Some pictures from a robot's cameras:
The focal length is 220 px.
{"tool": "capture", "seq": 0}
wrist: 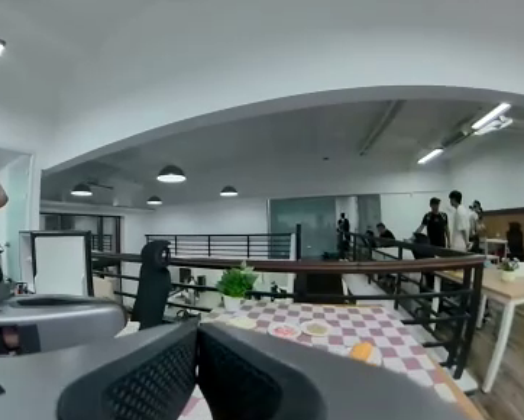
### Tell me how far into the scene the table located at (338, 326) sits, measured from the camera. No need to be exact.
3 feet.

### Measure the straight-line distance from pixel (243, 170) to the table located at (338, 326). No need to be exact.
20 feet.

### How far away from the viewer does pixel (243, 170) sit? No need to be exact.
22 feet.

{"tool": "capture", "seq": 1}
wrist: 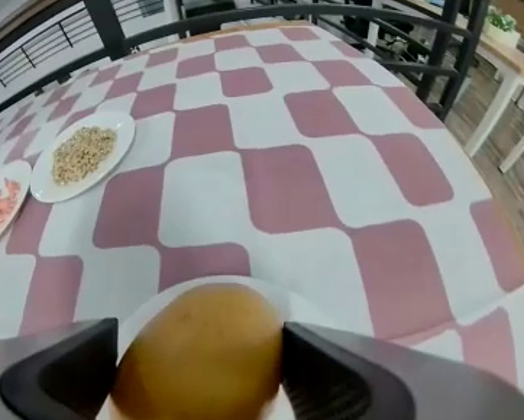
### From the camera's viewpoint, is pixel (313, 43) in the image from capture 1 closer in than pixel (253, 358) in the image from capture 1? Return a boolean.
False

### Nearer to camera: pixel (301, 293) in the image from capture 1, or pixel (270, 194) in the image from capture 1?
Pixel (301, 293) in the image from capture 1.

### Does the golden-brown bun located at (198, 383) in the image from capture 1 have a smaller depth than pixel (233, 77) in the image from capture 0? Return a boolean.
True

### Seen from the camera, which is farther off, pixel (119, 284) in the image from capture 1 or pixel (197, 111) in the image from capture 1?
Pixel (197, 111) in the image from capture 1.

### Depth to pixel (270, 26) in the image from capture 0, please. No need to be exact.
5 feet.

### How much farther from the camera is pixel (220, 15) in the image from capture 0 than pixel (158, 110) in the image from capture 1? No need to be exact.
5 feet.

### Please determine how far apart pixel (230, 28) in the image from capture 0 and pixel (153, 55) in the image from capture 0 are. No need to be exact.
3 feet.

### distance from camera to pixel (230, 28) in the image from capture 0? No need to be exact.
6 feet.

